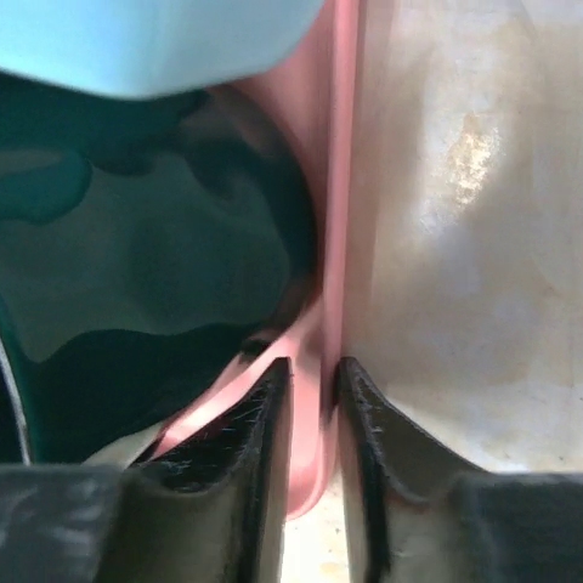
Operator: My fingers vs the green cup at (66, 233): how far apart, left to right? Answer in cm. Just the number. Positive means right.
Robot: -4
